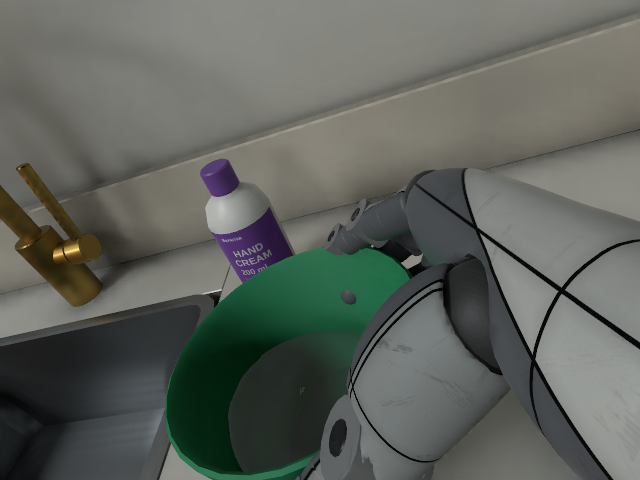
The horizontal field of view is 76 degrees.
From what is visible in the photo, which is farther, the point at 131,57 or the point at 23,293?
the point at 23,293

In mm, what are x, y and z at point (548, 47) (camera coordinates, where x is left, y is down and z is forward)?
(-190, -160, 342)

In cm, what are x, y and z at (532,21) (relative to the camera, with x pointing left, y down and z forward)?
(-17.8, -18.3, 34.5)

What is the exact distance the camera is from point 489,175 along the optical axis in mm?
109

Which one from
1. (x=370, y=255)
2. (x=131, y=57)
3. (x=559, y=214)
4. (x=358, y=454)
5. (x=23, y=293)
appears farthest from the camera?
(x=23, y=293)

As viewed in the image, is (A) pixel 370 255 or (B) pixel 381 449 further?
(A) pixel 370 255

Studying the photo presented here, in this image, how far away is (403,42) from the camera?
0.360 m

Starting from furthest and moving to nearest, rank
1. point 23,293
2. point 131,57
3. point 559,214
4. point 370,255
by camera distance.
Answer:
point 23,293 → point 131,57 → point 370,255 → point 559,214

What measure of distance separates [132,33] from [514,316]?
40.9 centimetres

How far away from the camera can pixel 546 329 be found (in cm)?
6.3

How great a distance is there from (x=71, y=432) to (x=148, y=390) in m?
0.144

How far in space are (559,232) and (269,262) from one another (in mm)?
266

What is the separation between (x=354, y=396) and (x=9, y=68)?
467mm

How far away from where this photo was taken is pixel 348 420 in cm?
10.6

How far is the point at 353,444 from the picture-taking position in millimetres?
99

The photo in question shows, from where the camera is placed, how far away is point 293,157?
1.356 ft

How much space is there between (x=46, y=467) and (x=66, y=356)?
165 mm

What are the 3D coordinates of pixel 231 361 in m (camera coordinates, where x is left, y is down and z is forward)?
(0.046, 0.063, 0.214)

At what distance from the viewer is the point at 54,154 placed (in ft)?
1.461

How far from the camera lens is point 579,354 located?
0.057 m

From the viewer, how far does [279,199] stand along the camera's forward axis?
44.5 cm

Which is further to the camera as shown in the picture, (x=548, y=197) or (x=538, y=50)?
(x=538, y=50)
